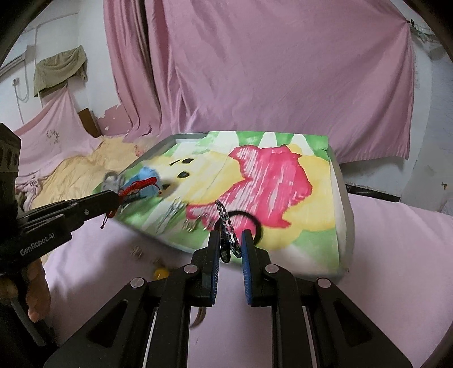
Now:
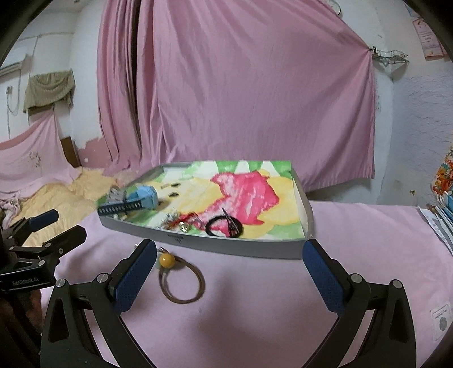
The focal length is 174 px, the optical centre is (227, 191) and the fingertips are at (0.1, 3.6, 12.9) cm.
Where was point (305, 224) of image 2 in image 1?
[342, 235]
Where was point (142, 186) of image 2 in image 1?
[143, 169]
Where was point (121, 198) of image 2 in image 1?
[116, 187]
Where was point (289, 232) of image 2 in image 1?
[320, 245]
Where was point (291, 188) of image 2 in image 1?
[327, 174]
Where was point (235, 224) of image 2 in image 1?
[253, 226]
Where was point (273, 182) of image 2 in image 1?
[305, 162]
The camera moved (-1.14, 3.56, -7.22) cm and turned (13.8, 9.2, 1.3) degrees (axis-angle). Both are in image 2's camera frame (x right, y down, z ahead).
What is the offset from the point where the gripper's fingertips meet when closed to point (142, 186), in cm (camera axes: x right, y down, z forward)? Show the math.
In image 1: (143, 169)
Lens distortion: small
Without the rotation = (143, 169) rotated by (-13.8, -9.2, -1.3) degrees = (105, 214)
Parallax in x = 105 - 142 = -37 px
Pixels from centre = 105 - 227 = -122 px
Depth = (focal length * move right - pixels from centre * move ahead) / parallax = (174 * (-1.14) - (-122) * (-7.22)) / (-37) = (-198.36 - 880.84) / (-37) = -1079.2 / (-37) = 29.2 cm
Right of the camera ~ -15.7 cm
Down from the camera ~ -0.7 cm
Offset = (right, down, depth) - fingertips = (-15.7, -0.7, 29.2) - (0.1, 3.6, 12.9) = (-15.8, -4.3, 16.3) cm
Between the fingers? no
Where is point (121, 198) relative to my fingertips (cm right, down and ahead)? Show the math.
In image 1: (116, 187)
Lens distortion: noticeable, but triangulation still works here
Without the rotation = (116, 187) rotated by (-13.8, -9.2, -1.3) degrees = (68, 235)
Parallax in x = 68 - 121 = -53 px
Pixels from centre = 68 - 227 = -159 px
Depth = (focal length * move right - pixels from centre * move ahead) / parallax = (174 * (-1.14) - (-159) * (-7.22)) / (-53) = (-198.36 - 1147.98) / (-53) = -1346.34 / (-53) = 25.4 cm
Right of the camera ~ -18.0 cm
Down from the camera ~ 1.2 cm
Offset = (right, down, depth) - fingertips = (-18.0, 1.2, 25.4) - (0.1, 3.6, 12.9) = (-18.1, -2.4, 12.5) cm
Between the fingers? no
